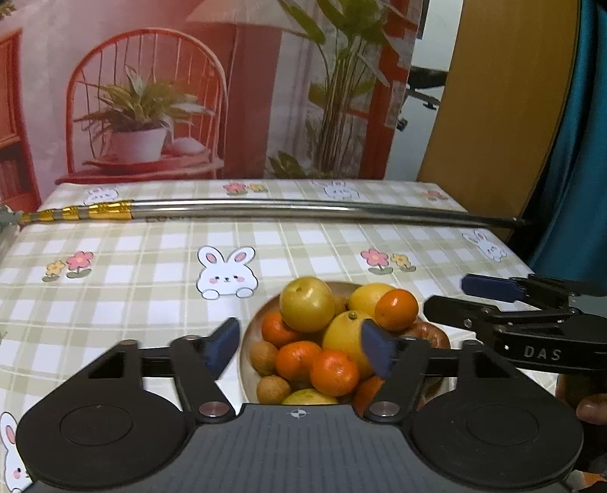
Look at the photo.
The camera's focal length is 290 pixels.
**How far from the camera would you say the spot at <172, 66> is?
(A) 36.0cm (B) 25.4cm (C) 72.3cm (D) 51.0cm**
(D)

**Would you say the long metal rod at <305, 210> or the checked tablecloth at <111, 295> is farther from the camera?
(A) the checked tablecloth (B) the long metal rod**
(B)

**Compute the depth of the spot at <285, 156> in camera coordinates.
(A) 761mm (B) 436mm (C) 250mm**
(A)

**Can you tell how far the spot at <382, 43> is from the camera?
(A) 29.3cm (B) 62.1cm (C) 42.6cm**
(B)

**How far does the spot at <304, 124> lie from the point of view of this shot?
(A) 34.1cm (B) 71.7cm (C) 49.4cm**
(B)

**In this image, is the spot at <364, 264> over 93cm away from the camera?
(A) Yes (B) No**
(B)

